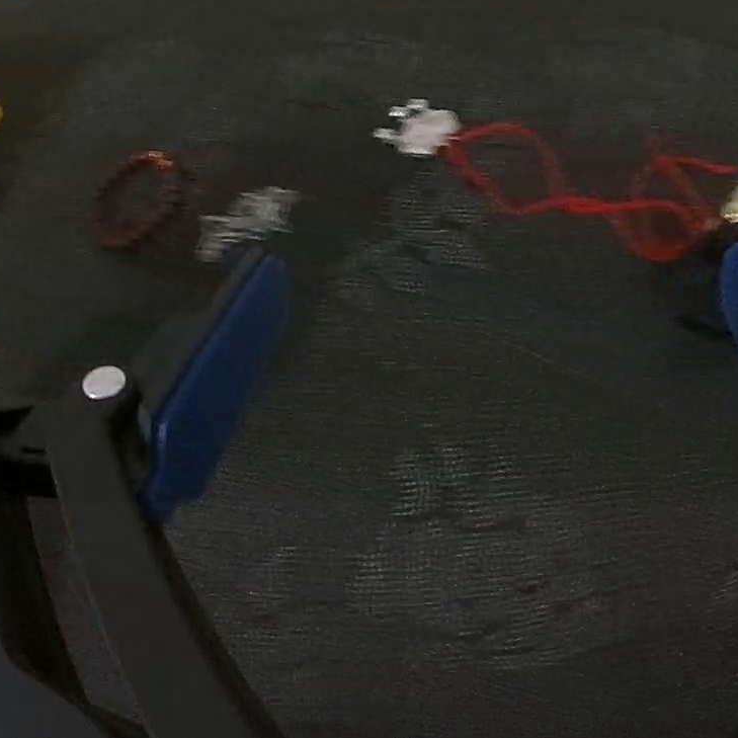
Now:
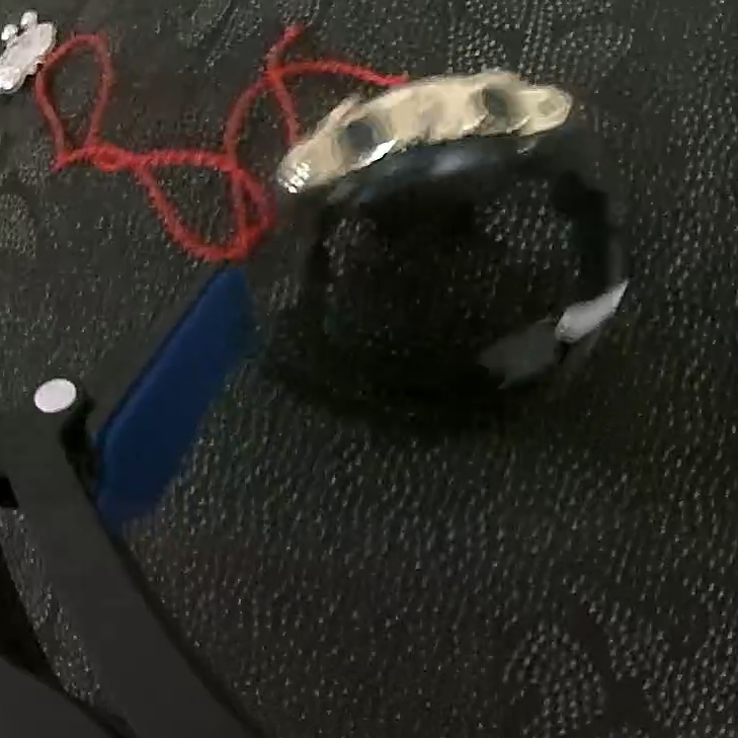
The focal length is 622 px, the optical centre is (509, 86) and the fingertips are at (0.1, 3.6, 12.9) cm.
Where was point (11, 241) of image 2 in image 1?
[463, 261]
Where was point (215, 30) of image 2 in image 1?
[598, 130]
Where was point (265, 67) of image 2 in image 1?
[651, 156]
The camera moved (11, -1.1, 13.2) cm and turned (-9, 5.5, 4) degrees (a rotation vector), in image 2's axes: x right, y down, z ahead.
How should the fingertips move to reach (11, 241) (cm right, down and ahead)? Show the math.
Same point in image 1: (463, 261)
Lens distortion: too large to triangulate
Estimated depth ≈ 14.1 cm
Right of the camera ≈ -15.3 cm
Down from the camera ≈ 4.8 cm
From the fingertips = (right, down, depth) − fingertips = (-15.3, 4.8, 14.1) − (0.1, 3.6, 12.9) = (-15.4, 1.2, 1.2) cm
Between the fingers? no
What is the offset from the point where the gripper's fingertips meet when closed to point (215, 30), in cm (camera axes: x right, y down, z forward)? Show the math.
Same point in image 1: (598, 130)
Lens distortion: too large to triangulate
Estimated depth ≈ 18.5 cm
Right of the camera ≈ -9.5 cm
Down from the camera ≈ -1.8 cm
From the fingertips = (right, down, depth) − fingertips = (-9.5, -1.8, 18.5) − (0.1, 3.6, 12.9) = (-9.6, -5.4, 5.6) cm
Between the fingers? no
